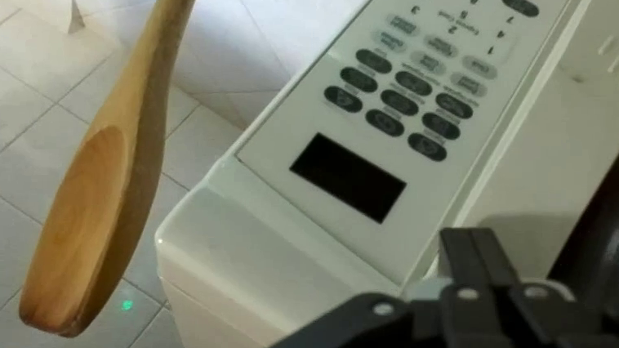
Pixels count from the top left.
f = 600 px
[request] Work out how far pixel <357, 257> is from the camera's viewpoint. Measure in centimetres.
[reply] ~19.0 cm
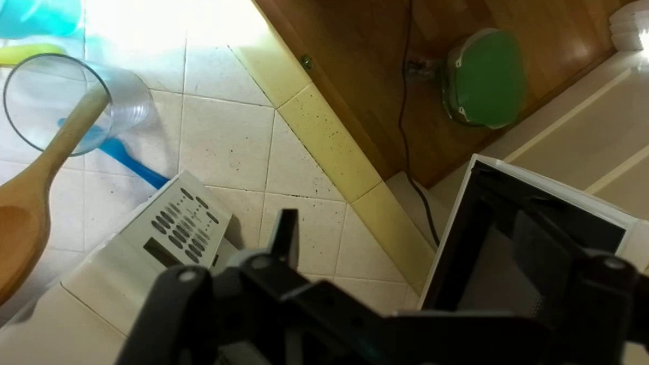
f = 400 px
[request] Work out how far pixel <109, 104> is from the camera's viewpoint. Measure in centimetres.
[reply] ~37.4 cm
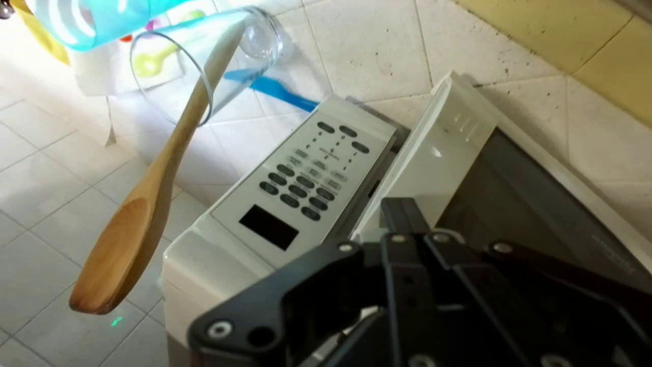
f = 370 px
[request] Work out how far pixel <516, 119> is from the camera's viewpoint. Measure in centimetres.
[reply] ~34.2 cm
